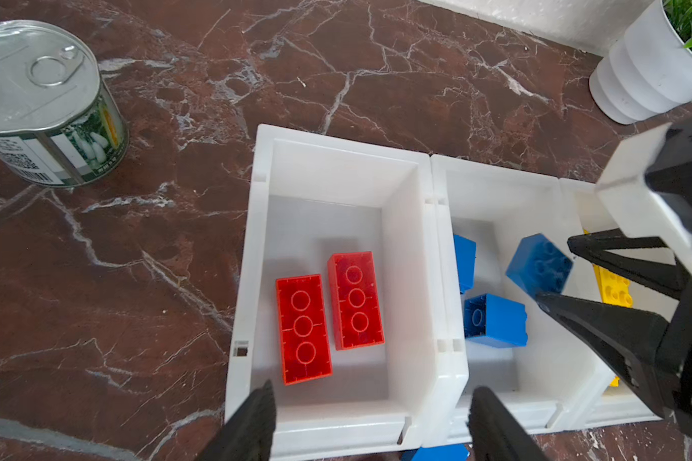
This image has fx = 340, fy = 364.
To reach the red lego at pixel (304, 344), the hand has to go left.
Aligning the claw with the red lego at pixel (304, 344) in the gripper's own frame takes 43 mm left and 89 mm down.
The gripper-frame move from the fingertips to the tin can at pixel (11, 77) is 204 mm left, 66 mm up and 148 mm forward.
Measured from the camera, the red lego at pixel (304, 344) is 230 mm away.
